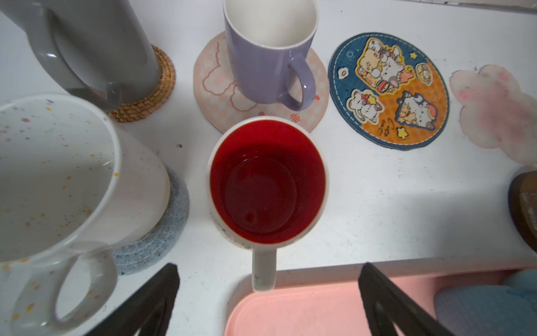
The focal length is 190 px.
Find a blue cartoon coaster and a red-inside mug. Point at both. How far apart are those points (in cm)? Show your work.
Blue cartoon coaster: at (388, 92), depth: about 26.6 cm
Red-inside mug: at (267, 172), depth: about 20.4 cm
Offset in the image plane: about 19.9 cm
Depth offset = 26.6 - 20.4 = 6.2 cm
Total distance = sqrt(offset in the image plane^2 + depth offset^2) = sqrt(19.9^2 + 6.2^2) = 20.8 cm
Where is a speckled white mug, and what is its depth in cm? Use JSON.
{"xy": [84, 183], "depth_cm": 17.4}
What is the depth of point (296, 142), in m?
0.152
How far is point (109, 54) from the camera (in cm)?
16.3
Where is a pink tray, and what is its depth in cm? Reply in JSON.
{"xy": [312, 309], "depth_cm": 18.2}
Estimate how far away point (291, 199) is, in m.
0.202
